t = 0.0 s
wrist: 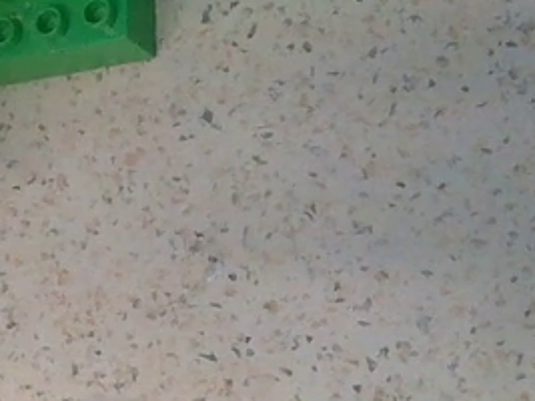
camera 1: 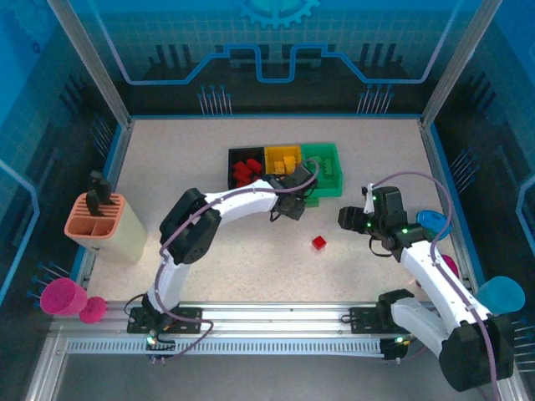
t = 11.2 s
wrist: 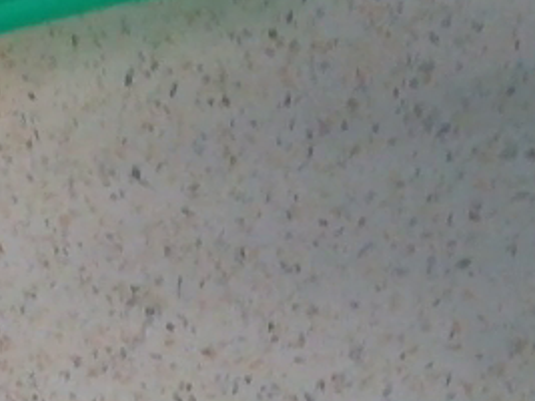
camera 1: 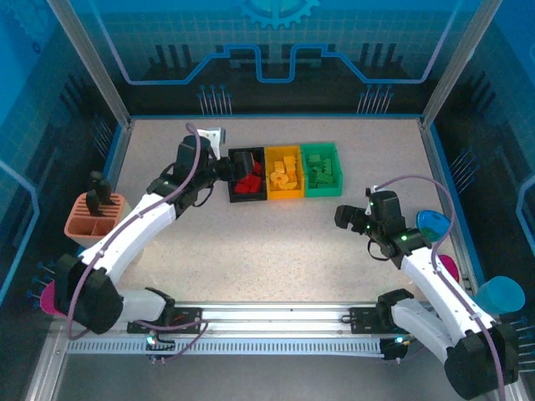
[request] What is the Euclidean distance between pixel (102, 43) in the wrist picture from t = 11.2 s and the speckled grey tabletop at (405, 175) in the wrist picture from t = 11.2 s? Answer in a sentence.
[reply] Pixel (102, 43) in the wrist picture from t = 11.2 s and the speckled grey tabletop at (405, 175) in the wrist picture from t = 11.2 s sit about 10.7 centimeters from each other.
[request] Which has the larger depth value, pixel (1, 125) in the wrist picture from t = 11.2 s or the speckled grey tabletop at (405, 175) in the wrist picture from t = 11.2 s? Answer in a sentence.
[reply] Between pixel (1, 125) in the wrist picture from t = 11.2 s and the speckled grey tabletop at (405, 175) in the wrist picture from t = 11.2 s, the more distant from the lens is pixel (1, 125) in the wrist picture from t = 11.2 s.
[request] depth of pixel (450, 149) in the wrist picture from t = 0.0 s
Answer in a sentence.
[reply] Pixel (450, 149) in the wrist picture from t = 0.0 s has a depth from the camera of 20.7 centimeters.
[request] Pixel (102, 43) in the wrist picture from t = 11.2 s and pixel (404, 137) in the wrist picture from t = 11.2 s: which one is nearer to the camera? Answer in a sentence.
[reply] Depth-wise, of pixel (102, 43) in the wrist picture from t = 11.2 s and pixel (404, 137) in the wrist picture from t = 11.2 s, the nearer is pixel (404, 137) in the wrist picture from t = 11.2 s.
